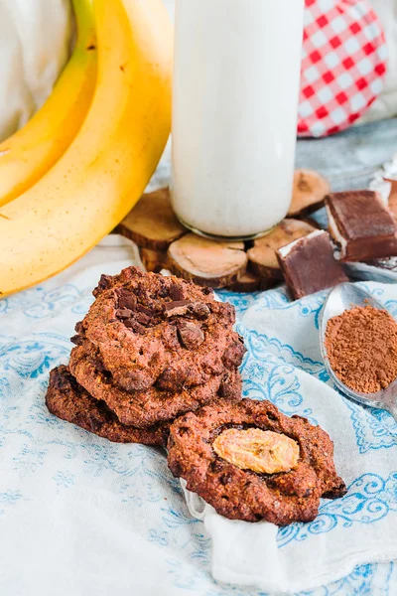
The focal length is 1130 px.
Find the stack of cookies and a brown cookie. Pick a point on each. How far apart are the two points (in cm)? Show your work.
Stack of cookies: at (147, 359), depth ≈ 48.1 cm
Brown cookie: at (251, 451), depth ≈ 46.4 cm
Difference across the image ≈ 5.7 cm
Depth difference = 48.1 - 46.4 = 1.7 cm
Distance = √(difference across the image² + depth difference²) = √(5.7² + 1.7²) = 5.9 cm
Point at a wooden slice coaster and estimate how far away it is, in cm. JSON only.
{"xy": [206, 260], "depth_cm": 61.7}
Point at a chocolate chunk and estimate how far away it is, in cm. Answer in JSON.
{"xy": [310, 264], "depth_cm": 59.8}
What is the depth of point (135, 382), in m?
0.47
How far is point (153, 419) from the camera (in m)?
0.48
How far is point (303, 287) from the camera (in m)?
0.59
